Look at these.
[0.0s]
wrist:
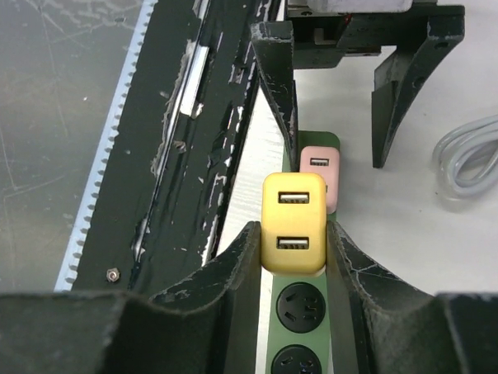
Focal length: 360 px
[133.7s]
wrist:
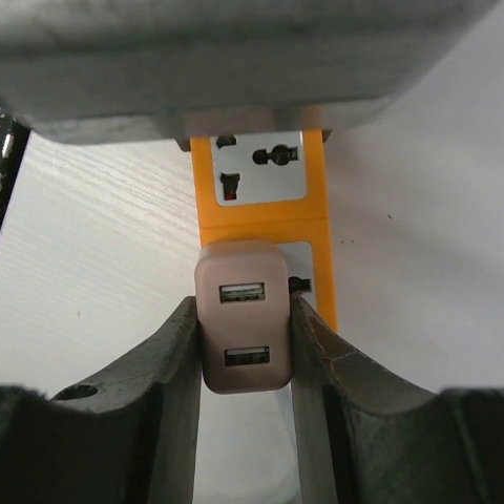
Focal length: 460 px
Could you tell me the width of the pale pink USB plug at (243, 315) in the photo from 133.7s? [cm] 2.5
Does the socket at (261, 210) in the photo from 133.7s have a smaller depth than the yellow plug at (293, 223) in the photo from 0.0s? No
